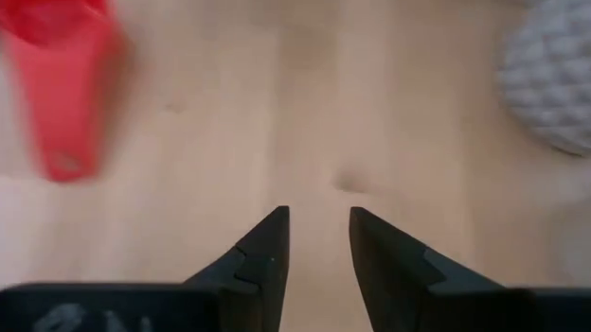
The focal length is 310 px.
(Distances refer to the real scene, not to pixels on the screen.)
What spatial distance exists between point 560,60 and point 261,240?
0.770ft

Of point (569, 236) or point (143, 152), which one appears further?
point (569, 236)

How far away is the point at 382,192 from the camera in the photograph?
7.39 inches

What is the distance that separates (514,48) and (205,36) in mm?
231

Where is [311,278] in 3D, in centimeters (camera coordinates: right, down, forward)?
(0.8, 6.1, 16.4)

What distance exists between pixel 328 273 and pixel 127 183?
0.120 metres

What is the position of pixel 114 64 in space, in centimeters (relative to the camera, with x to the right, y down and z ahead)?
(-11.2, -6.2, 18.5)

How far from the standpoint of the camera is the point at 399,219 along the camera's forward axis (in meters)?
0.184

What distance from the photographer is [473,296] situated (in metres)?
0.044

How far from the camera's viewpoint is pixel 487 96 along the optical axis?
0.227 m

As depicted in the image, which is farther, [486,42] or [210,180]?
[486,42]

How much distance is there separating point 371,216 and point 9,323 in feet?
0.257

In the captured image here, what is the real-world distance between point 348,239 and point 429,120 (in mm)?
103

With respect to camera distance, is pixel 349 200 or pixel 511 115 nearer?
pixel 349 200

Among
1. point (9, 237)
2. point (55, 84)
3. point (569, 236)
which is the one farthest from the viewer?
point (569, 236)

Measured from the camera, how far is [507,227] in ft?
0.638

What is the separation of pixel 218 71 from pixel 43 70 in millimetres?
99

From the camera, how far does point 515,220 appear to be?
19.7cm

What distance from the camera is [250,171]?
0.582 ft

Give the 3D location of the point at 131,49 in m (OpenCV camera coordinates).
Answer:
(-0.104, -0.073, 0.189)

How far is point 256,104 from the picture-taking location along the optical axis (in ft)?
0.630

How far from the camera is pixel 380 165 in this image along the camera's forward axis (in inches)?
7.63

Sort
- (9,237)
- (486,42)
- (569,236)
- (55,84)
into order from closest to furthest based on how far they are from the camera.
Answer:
(9,237)
(55,84)
(569,236)
(486,42)
